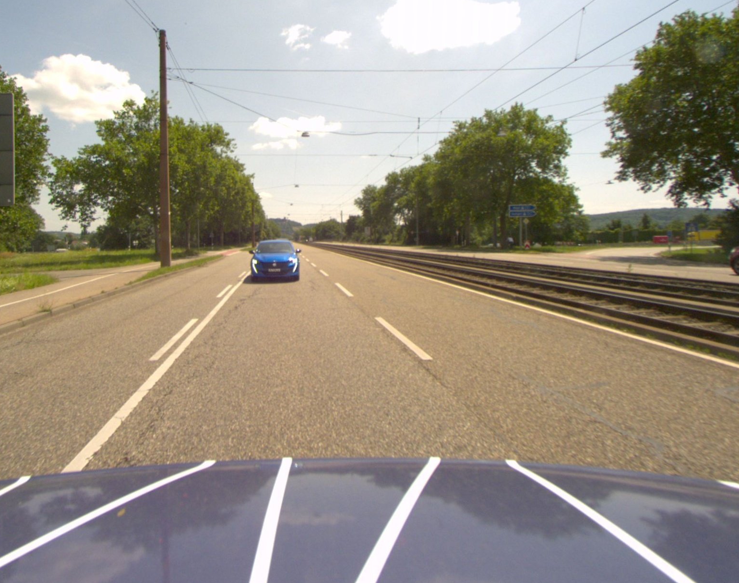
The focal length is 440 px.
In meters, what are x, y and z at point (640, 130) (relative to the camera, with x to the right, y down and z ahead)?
(19.21, -11.99, 35.13)

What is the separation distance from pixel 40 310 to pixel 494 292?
12.1 metres

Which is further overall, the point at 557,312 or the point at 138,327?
the point at 557,312

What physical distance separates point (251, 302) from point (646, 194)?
42.9 meters

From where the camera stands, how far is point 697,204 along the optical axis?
121ft

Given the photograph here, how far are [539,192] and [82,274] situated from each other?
4909 centimetres

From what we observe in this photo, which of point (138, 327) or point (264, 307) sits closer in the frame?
point (138, 327)

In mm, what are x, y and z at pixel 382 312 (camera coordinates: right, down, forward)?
(158, 431, 9846)

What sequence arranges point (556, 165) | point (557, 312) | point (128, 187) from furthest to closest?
point (556, 165) > point (128, 187) > point (557, 312)

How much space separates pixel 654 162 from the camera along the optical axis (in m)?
41.7

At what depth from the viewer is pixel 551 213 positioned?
54.7m

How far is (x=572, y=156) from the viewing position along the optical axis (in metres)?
52.3

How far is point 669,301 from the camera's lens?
1208 centimetres

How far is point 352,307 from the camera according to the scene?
10539 mm

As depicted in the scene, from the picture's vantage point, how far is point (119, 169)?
26.7 meters

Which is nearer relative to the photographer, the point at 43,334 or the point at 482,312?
the point at 43,334

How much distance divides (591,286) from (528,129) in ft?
131

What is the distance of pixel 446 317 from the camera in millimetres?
9305

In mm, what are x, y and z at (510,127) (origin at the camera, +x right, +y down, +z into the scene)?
(14632, -17880, 49203)

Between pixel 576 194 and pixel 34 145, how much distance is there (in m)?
56.1

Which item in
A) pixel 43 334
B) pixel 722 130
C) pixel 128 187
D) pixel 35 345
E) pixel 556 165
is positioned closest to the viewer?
pixel 35 345

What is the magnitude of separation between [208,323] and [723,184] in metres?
40.1

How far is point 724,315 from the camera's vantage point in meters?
10.1
